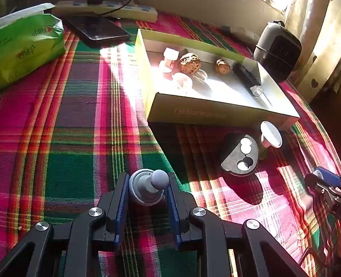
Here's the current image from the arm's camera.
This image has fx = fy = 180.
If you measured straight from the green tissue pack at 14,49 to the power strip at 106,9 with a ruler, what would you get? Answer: About 26.8 cm
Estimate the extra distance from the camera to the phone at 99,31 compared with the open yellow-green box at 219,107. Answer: About 7.3 cm
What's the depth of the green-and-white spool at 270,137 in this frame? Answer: About 17.0 cm
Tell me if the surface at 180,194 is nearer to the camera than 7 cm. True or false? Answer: False
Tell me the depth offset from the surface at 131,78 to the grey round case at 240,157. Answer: About -4.2 cm
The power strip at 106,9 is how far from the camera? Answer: About 30.3 cm
